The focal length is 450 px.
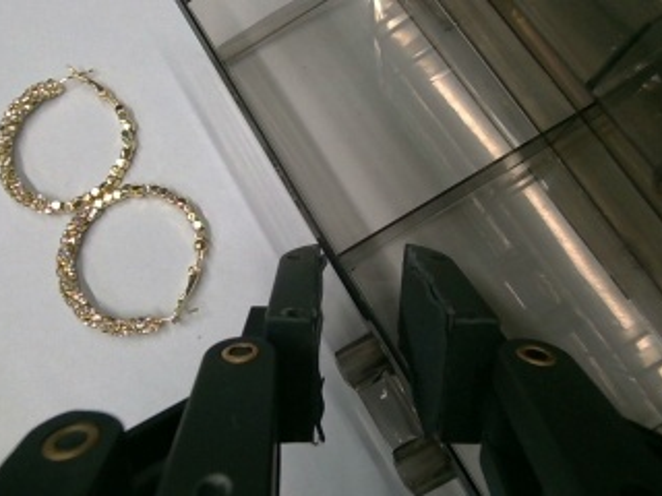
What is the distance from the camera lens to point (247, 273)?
0.400ft

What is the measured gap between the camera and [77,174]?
131mm

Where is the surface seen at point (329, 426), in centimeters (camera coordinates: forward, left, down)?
(11.3, 0.0, 4.5)

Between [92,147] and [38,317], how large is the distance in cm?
5.2

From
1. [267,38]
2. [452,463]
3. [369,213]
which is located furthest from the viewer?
[267,38]

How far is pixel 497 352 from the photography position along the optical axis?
0.226 ft

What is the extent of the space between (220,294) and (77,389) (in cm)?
4.7

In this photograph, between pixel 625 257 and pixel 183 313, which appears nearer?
pixel 625 257

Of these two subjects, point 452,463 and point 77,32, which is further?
point 77,32

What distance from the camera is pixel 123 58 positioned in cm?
13.7

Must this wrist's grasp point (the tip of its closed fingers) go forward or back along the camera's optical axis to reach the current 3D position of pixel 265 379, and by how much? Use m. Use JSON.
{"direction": "back", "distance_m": 0.053}

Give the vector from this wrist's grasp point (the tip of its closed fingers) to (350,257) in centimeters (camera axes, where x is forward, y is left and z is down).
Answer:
(-0.5, 0.0, -0.6)

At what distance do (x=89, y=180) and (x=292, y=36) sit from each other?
0.244 ft

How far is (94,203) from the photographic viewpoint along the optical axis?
0.421 feet

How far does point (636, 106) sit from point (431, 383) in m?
0.060

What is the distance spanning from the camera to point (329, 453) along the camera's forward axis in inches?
4.41

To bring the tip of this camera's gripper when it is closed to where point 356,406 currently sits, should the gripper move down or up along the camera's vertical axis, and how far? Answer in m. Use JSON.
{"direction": "down", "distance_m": 0.028}

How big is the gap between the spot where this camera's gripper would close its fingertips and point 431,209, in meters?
0.030

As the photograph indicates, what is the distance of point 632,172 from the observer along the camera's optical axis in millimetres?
104

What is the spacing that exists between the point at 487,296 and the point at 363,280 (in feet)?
0.092

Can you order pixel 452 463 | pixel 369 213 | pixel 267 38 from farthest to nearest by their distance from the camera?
pixel 267 38
pixel 369 213
pixel 452 463

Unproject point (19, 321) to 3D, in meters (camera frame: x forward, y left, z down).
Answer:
(0.124, 0.089, 0.021)

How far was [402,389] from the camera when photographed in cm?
10.0

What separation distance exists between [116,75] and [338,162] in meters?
0.075

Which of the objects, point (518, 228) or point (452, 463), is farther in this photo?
point (518, 228)

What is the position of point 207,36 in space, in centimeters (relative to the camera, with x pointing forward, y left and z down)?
(13.7, 3.8, -6.5)

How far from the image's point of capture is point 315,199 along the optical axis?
12.4cm
